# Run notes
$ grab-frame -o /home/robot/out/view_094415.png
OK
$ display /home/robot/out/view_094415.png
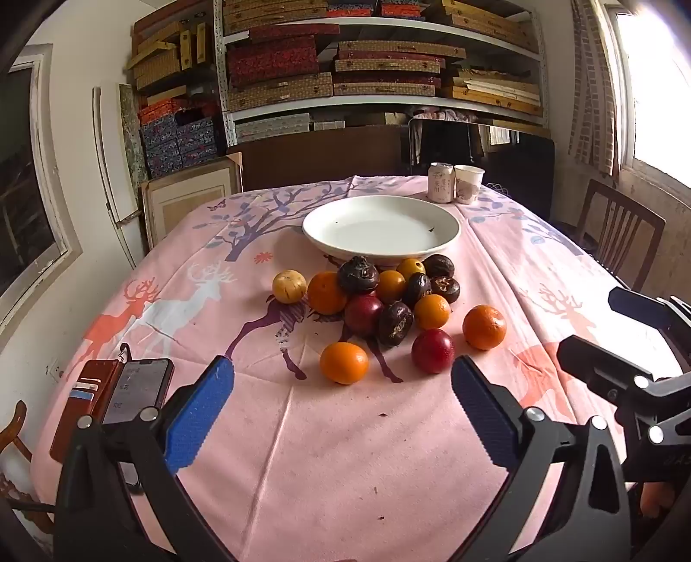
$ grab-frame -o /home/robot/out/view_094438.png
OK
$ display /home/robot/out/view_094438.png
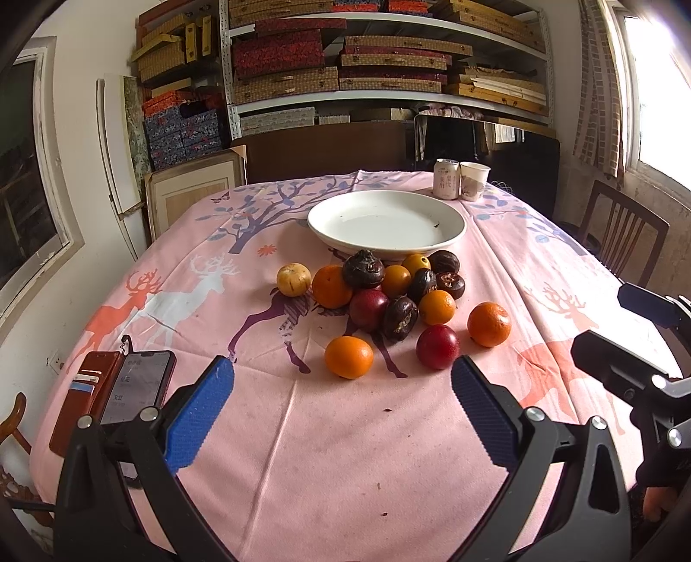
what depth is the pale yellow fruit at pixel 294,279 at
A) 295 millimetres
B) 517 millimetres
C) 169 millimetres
A
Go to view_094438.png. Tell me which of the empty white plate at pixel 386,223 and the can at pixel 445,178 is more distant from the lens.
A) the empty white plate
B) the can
B
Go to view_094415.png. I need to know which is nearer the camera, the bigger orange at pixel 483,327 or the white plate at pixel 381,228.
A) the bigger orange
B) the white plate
A
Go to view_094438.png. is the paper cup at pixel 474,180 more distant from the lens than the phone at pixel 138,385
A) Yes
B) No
A
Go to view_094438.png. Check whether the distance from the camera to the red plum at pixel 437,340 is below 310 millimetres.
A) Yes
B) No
A
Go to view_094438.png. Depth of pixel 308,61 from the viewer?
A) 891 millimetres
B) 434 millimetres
A
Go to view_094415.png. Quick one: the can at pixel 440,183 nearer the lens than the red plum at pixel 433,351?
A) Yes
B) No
B
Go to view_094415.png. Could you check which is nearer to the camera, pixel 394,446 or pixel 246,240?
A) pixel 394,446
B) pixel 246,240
A
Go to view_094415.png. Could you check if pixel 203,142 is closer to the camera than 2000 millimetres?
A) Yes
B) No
A
